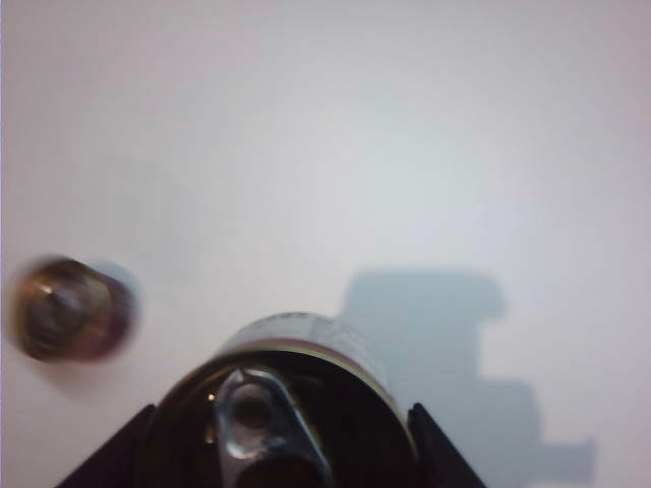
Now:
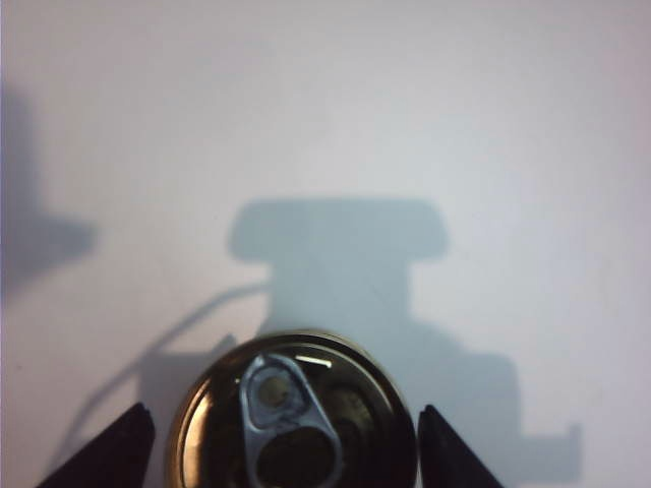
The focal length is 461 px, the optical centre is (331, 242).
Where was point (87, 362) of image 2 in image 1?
out of view
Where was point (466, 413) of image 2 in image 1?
[188, 285]
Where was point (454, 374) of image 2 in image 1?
[177, 267]
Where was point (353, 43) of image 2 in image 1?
[80, 113]
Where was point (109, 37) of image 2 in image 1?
out of view
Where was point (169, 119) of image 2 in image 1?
out of view
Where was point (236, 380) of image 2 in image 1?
on the gripper
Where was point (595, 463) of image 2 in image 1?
[268, 282]
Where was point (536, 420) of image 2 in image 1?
[228, 272]
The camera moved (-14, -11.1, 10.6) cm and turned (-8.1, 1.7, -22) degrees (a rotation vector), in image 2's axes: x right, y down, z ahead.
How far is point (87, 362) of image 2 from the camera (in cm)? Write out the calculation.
Same point in image 1: out of view, so can't triangulate
Depth by eye ≈ 17.4 cm
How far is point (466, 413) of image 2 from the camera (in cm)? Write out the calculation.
Same point in image 1: (188, 285)
Lens distortion: small
Without the rotation = (188, 285) rotated by (8.1, -1.7, 22) degrees = (179, 161)
Parallax in x = 179 − 466 = -287 px
Pixels from centre = 179 − 331 = -152 px
Depth = (focal length × move right − pixels from centre × move ahead) ÷ parallax = (461 × (-14) − (-152) × 10.6) ÷ (-287) = (-6454 − (-1611.2)) ÷ (-287) = -4842.8 ÷ (-287) = 16.9 cm
